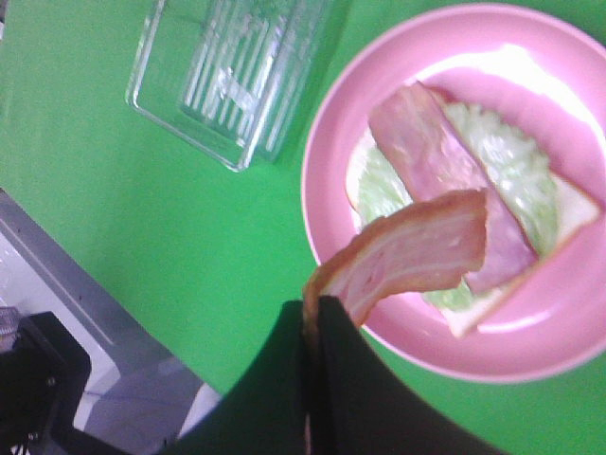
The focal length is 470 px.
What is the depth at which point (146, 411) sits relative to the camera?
3.546 ft

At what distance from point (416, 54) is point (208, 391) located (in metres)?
0.385

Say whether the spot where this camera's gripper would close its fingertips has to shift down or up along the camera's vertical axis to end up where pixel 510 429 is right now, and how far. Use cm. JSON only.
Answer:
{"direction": "down", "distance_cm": 10.3}

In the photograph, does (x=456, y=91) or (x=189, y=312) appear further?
(x=189, y=312)

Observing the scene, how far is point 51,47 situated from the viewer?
52.1cm

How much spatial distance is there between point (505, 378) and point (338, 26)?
0.253 metres

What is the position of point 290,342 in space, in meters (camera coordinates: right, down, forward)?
(-0.003, 0.026, 0.094)

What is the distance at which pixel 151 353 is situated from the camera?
3.286 ft

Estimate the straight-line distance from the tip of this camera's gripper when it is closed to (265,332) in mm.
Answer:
278

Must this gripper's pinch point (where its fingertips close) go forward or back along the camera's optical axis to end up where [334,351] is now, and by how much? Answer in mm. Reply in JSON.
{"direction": "back", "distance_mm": 30}

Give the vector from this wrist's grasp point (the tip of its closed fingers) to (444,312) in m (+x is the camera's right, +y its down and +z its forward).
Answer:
(0.085, 0.030, 0.165)

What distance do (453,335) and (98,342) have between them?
849mm

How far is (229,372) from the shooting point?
1.344 ft

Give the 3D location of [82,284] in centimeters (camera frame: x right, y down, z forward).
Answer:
(-47.4, 15.9, 102.7)

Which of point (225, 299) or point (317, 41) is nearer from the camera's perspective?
point (317, 41)

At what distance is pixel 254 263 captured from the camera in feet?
1.284

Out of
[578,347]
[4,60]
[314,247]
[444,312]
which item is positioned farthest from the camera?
[4,60]

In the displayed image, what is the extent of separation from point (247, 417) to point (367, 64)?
26.9cm

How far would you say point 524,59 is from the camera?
27.4 cm

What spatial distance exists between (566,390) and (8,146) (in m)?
0.616

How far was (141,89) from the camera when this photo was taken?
0.404m

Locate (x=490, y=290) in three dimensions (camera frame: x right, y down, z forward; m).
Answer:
(0.105, 0.045, 0.267)

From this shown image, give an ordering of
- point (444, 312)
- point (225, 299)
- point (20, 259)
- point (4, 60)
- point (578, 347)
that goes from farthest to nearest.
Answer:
point (20, 259), point (4, 60), point (225, 299), point (444, 312), point (578, 347)

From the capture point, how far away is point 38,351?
0.483 metres

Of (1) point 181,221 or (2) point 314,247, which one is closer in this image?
(2) point 314,247

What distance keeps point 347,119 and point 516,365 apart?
0.600ft

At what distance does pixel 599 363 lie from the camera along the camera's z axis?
0.268 metres
